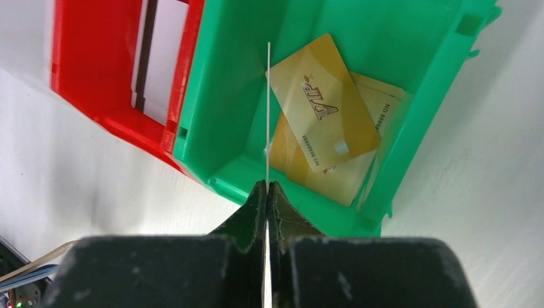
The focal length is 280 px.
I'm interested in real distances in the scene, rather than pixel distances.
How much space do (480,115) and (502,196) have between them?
0.174ft

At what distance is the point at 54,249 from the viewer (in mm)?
403

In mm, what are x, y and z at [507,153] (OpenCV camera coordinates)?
(145, -1, 168)

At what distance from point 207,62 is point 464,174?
174 mm

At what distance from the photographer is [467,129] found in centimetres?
17.3

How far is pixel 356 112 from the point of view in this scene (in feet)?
0.631

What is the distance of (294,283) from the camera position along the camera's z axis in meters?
0.032

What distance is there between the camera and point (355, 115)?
0.193 metres

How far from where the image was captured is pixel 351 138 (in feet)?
0.648

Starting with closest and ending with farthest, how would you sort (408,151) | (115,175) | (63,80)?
(408,151), (63,80), (115,175)

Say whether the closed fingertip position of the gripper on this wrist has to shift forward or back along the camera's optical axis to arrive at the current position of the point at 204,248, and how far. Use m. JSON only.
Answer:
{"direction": "back", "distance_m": 0.116}

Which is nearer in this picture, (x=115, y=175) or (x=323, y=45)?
(x=323, y=45)

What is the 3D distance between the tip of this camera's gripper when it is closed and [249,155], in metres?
0.080

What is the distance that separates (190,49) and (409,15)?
133mm

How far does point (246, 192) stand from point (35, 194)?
383mm

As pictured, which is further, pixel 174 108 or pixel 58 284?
pixel 174 108

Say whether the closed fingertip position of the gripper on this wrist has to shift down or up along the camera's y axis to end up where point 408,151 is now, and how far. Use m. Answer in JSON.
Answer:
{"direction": "up", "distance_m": 0.018}

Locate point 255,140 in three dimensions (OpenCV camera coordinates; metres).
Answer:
(-0.012, -0.012, 0.222)

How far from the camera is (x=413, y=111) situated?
118mm

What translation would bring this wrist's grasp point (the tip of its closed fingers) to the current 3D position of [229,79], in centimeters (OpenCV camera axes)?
(-2.3, -6.3, 1.9)

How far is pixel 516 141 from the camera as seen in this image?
0.541ft

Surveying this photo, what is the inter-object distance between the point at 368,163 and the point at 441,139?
0.158 ft

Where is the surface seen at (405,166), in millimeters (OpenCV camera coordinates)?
(61, 5, 125)

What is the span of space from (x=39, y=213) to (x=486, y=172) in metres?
0.535

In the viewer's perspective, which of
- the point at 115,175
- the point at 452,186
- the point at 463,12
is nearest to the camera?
the point at 463,12

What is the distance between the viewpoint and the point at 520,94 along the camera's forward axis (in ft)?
0.526
